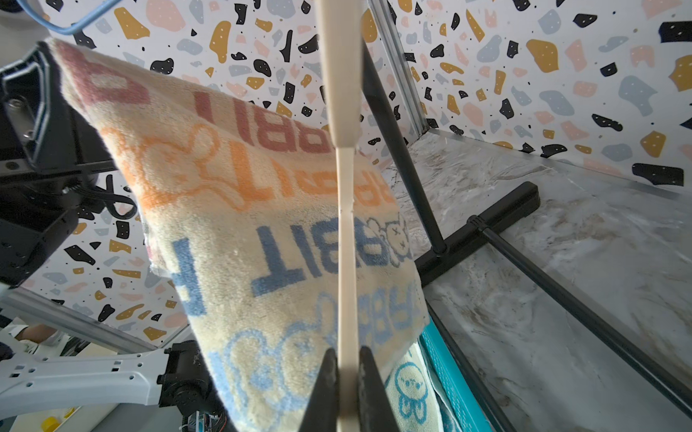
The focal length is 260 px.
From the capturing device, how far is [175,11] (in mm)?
508

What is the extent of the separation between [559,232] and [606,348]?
16.3 centimetres

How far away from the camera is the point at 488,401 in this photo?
0.30 m

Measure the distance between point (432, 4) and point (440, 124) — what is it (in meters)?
0.29

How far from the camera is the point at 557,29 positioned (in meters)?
0.38

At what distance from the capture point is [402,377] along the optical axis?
0.36 meters

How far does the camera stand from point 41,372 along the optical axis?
14.24 inches

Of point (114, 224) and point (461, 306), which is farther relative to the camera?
point (114, 224)

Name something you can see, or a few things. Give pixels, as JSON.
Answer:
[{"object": "hanger", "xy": [346, 224]}]

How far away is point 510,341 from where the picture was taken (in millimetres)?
351

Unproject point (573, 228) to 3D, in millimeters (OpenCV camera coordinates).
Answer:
(355, 18, 401)

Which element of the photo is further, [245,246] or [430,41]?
[430,41]

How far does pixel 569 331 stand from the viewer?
0.33 metres

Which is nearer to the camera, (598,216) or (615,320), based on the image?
(615,320)

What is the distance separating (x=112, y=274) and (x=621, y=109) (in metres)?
1.05

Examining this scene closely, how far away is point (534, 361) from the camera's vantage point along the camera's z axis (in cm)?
32.5

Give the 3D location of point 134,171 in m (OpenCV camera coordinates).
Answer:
(-0.112, -0.022, 0.138)

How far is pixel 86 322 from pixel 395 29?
1026 mm
